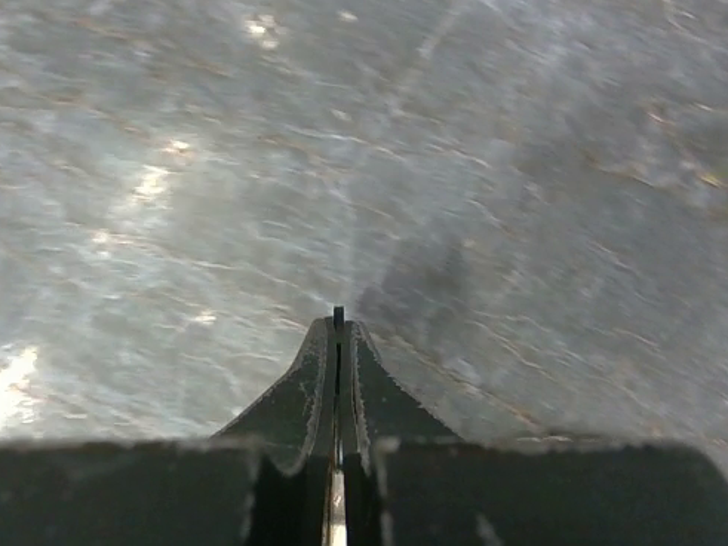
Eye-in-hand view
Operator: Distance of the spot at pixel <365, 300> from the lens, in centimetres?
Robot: 17.2 cm from the camera.
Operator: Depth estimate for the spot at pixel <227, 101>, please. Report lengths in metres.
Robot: 0.160 m from the camera.
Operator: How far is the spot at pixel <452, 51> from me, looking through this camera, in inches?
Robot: Maybe 6.0 in.
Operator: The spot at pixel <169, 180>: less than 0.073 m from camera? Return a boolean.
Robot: False
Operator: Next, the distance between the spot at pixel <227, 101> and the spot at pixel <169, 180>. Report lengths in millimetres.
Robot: Approximately 29 mm.
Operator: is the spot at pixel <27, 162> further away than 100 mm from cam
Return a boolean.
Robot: True
